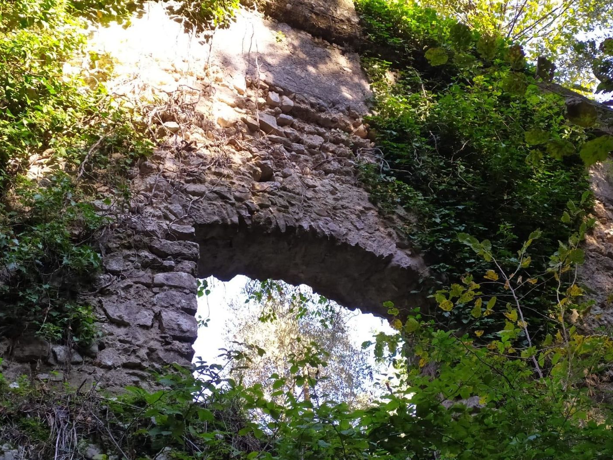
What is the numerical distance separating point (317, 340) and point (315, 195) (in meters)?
5.40

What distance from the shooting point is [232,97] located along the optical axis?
4.67 metres

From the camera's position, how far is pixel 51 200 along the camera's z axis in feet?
11.0

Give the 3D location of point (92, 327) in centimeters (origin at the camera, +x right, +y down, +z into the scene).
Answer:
(-120, 55, 309)

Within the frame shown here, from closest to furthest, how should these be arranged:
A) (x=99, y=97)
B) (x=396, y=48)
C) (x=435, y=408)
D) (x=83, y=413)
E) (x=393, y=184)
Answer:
(x=435, y=408) < (x=83, y=413) < (x=99, y=97) < (x=393, y=184) < (x=396, y=48)

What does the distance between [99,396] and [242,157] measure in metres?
2.26

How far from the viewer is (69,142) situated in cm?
375

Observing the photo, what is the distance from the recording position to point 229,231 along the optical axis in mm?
4063

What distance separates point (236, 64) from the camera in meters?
4.89

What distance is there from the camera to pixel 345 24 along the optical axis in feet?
19.6

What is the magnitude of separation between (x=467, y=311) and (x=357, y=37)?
3.26 metres

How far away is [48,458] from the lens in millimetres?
2301

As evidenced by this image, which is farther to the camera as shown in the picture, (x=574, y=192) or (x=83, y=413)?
(x=574, y=192)

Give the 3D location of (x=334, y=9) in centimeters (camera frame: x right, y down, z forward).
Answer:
(30, -241, 600)

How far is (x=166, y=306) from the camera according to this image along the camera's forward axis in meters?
3.43

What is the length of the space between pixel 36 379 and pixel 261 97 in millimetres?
2973

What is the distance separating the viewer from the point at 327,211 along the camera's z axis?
177 inches

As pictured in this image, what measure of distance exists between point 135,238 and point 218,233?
647 millimetres

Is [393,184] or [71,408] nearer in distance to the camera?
[71,408]

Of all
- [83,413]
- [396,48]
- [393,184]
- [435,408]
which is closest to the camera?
[435,408]

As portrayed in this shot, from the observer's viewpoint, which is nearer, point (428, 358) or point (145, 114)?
point (428, 358)

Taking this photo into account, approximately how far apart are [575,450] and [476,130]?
3907 mm

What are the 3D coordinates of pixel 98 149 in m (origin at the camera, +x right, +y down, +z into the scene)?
(-1.45, -0.56, 3.84)
